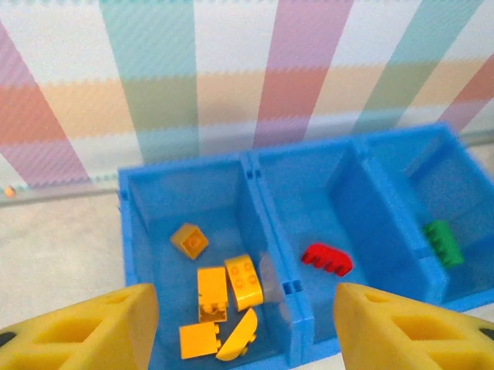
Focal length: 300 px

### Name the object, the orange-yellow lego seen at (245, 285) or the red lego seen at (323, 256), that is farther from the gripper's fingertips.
the red lego

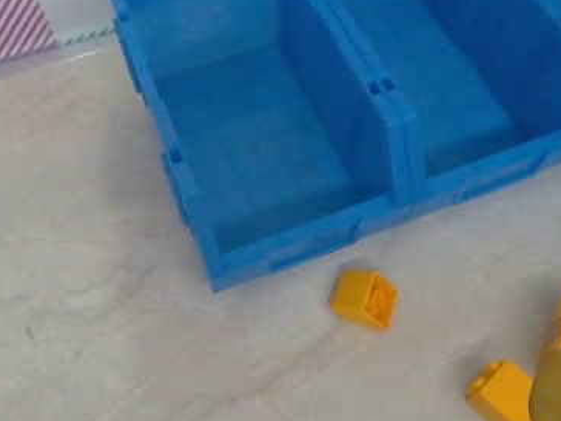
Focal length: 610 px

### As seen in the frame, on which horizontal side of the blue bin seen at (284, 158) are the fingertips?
left

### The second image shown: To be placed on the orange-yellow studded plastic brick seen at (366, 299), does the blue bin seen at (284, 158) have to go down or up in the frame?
down

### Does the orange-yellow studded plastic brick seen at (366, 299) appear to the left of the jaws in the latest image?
no

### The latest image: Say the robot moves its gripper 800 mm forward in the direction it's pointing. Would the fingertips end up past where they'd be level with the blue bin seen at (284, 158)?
yes

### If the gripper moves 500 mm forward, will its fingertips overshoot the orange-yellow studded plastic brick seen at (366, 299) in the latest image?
yes

